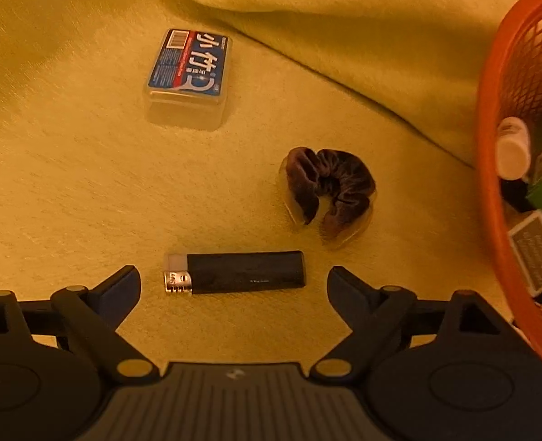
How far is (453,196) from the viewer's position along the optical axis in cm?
26.0

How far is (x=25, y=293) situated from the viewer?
15.6cm

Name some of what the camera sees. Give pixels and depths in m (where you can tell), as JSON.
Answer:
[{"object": "clear plastic box", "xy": [188, 78]}, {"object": "yellow blanket", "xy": [16, 127], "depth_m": 0.188}, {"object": "dark scrunchie", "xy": [328, 190], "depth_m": 0.205}, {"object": "black lighter", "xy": [238, 274], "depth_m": 0.187}]

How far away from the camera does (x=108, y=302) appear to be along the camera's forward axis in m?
0.100

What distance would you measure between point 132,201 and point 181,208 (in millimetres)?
31

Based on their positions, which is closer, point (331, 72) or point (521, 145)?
point (521, 145)

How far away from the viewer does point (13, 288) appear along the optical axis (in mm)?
154

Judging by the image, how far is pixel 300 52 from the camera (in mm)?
276

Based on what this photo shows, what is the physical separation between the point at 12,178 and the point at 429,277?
0.302 metres

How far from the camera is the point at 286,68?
0.913 feet

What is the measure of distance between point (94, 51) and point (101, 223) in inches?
6.25

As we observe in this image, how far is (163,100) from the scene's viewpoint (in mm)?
200

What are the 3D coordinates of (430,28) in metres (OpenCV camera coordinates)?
(0.121, -0.137, 0.197)

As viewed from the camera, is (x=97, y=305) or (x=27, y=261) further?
(x=27, y=261)

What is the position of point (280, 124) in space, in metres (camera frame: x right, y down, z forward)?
(0.008, -0.073, 0.249)

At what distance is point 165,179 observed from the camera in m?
0.206

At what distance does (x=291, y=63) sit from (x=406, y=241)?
18.5 cm

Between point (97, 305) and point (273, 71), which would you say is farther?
point (273, 71)
